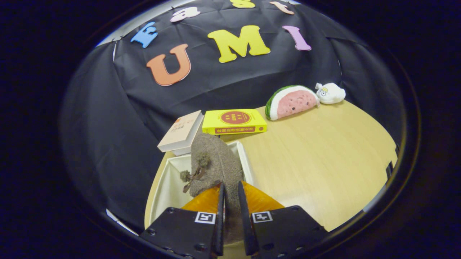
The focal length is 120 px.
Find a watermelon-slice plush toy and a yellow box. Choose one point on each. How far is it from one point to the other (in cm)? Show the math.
Watermelon-slice plush toy: at (293, 99), depth ≈ 46.5 cm
Yellow box: at (239, 121), depth ≈ 47.3 cm
Difference in the image plane ≈ 28.0 cm
Depth difference = 47.3 - 46.5 = 0.8 cm
Straight-line distance = √(difference in the image plane² + depth difference²) = √(28.0² + 0.8²) = 28.0 cm
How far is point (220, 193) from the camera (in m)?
0.105
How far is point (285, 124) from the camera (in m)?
0.493
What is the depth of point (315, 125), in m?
0.415
